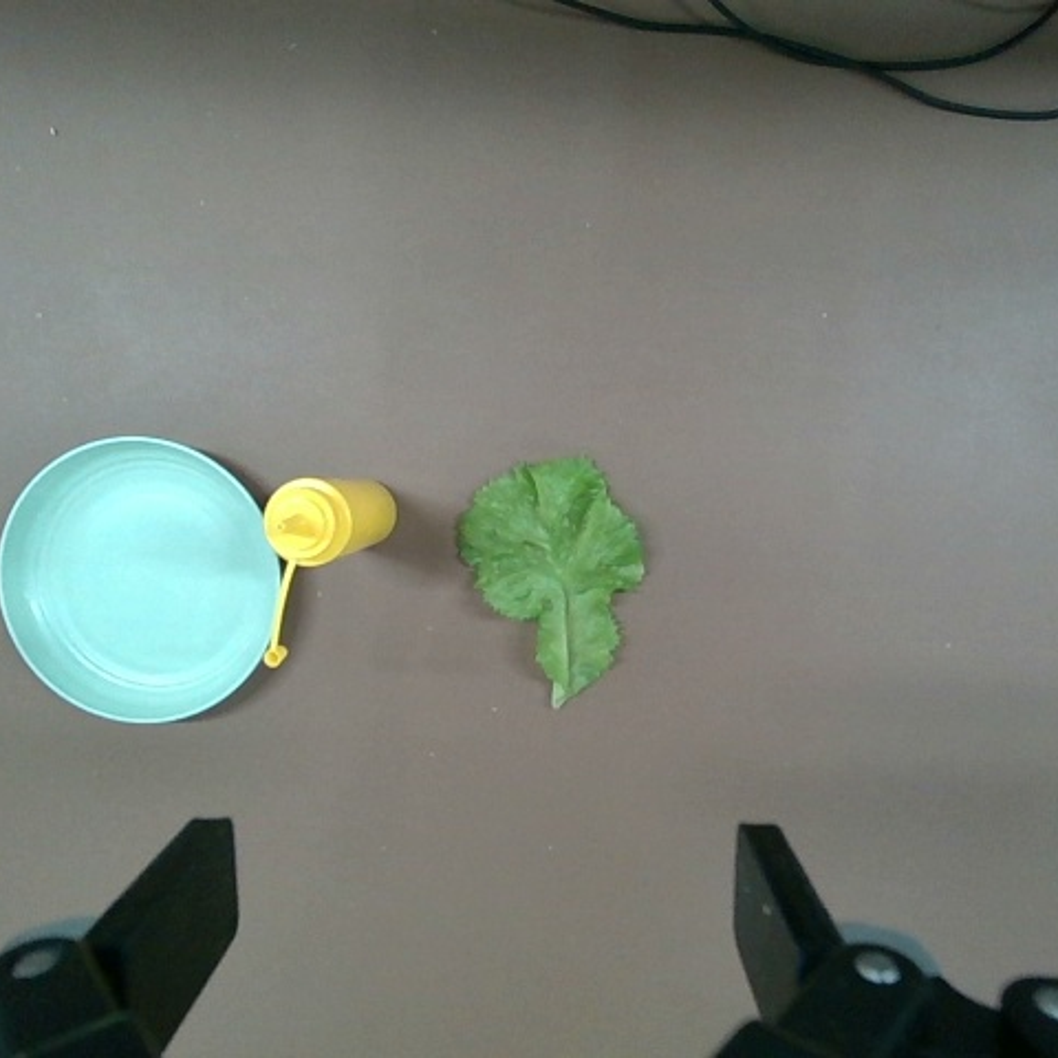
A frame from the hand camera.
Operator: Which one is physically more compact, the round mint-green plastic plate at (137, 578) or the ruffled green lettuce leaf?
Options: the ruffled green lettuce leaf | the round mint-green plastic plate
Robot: the ruffled green lettuce leaf
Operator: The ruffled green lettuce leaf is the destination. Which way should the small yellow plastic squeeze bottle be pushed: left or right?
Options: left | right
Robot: right
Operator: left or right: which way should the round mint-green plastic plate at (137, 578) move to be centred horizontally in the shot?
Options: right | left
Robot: right
